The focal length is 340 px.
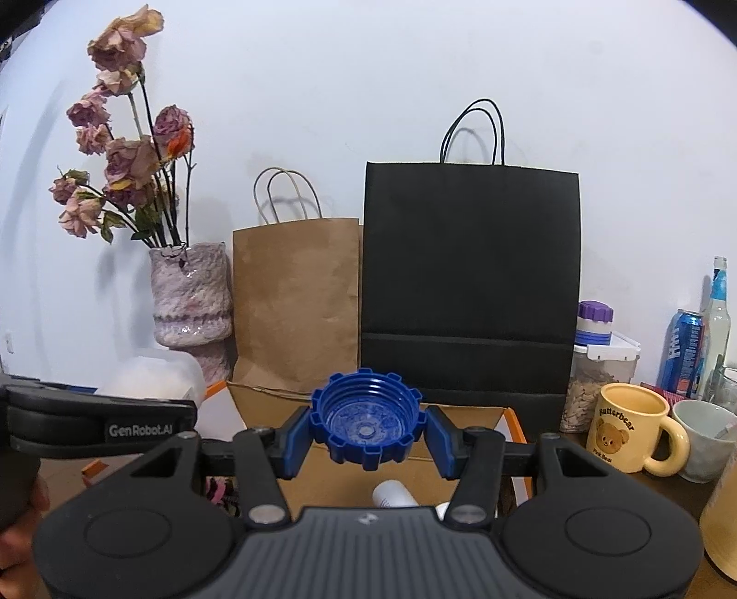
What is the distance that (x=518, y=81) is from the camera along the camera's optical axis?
38.7 centimetres

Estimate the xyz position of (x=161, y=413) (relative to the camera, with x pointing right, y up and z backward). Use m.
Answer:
(-0.091, -0.035, -0.127)

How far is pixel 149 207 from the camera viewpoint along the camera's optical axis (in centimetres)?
39.1

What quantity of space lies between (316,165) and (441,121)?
20.4 centimetres

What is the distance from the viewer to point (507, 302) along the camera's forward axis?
36.5 cm

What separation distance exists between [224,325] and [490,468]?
49.2 centimetres

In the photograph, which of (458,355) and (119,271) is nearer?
(458,355)

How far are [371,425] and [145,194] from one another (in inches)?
17.18

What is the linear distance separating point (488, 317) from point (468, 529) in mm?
346

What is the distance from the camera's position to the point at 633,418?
28.1cm

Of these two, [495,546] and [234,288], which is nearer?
[495,546]

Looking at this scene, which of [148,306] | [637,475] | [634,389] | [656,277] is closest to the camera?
[637,475]

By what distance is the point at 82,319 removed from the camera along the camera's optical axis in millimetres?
673

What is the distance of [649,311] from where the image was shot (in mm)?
429

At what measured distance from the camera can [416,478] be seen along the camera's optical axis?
1.087 feet

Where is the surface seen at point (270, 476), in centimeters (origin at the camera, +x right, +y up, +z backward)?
(-2.3, -3.3, -7.1)

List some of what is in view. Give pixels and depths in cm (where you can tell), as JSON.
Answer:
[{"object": "blue toothed screw lid", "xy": [367, 422], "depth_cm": 15.0}, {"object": "seed jar", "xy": [594, 383], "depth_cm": 36.8}, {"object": "blue can", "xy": [682, 350]}, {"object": "grey cup", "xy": [705, 438]}, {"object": "white box", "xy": [152, 376], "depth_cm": 18.4}, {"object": "glass bottle", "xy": [719, 323]}]

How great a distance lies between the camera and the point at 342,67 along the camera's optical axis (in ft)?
1.415
